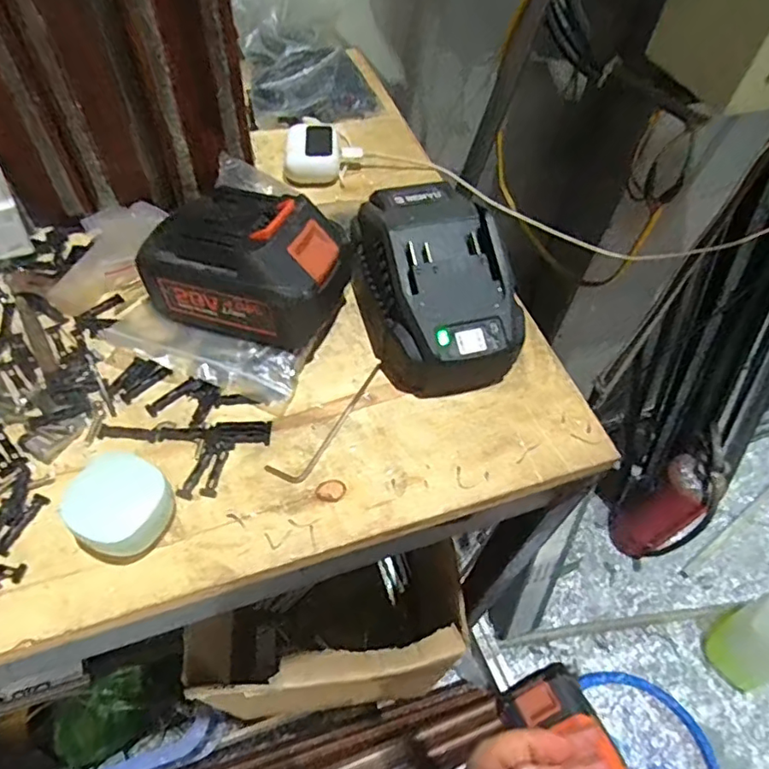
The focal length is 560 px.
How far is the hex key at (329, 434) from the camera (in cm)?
32.4
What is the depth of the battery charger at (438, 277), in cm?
34.7
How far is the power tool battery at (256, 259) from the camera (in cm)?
33.3
